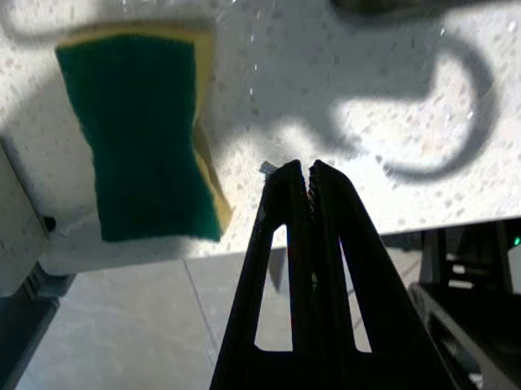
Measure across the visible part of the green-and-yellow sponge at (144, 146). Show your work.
Physical span ~ 9.7 cm
Edge pixels: (132, 20), (154, 237)
Apparent span = sqrt((154 - 132)**2 + (237 - 20)**2) = 218 px
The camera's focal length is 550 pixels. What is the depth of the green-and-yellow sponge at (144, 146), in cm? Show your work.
Distance = focal length * physical span / apparent span = 550 * 9.7 / 218 = 24.5 cm
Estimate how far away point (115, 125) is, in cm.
22.5
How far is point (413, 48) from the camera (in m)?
0.226
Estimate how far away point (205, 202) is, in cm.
24.4
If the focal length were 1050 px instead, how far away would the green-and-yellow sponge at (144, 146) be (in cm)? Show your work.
Distance = focal length * physical span / apparent span = 1050 * 9.7 / 218 = 46.7 cm
